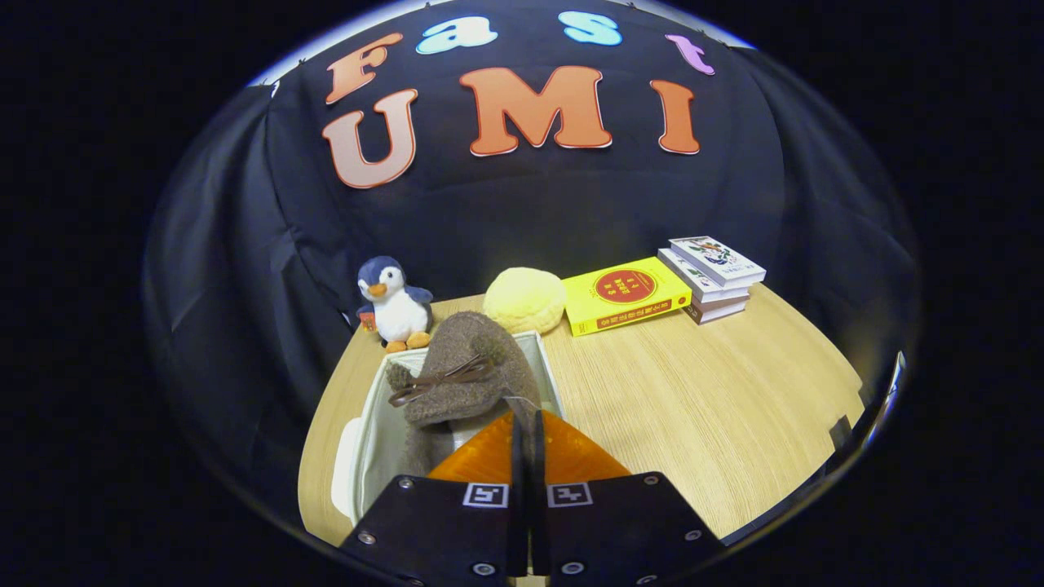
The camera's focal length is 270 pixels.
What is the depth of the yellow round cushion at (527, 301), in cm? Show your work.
True size ≈ 14.8 cm
Edges: (486, 292), (564, 309)
Apparent size = √((564 − 486)² + (309 − 292)²) = 80 px
Distance from the camera = focal length × true size / apparent size = 270 × 14.8 / 80 = 50.0 cm
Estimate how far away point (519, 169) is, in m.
0.589
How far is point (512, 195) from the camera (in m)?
0.627
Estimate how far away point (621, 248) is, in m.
0.734
